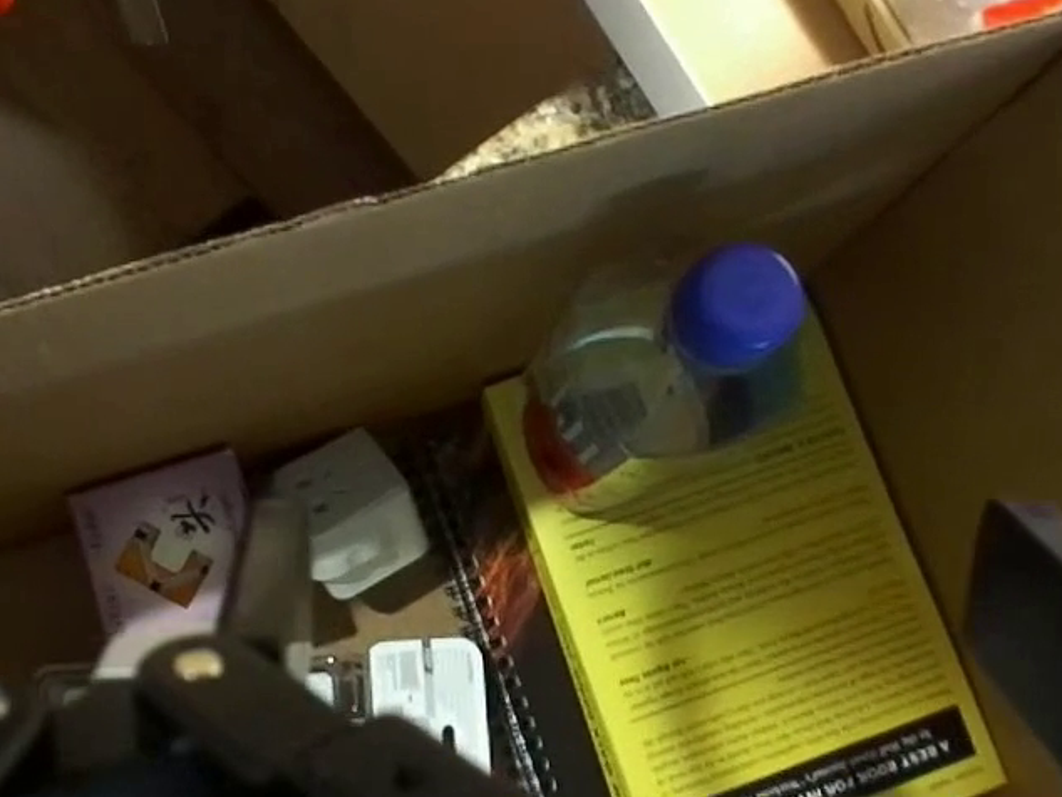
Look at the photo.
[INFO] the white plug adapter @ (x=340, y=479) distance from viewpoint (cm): 47.1
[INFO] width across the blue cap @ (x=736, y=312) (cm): 3.4
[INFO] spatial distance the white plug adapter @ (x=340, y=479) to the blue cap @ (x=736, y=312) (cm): 20.3
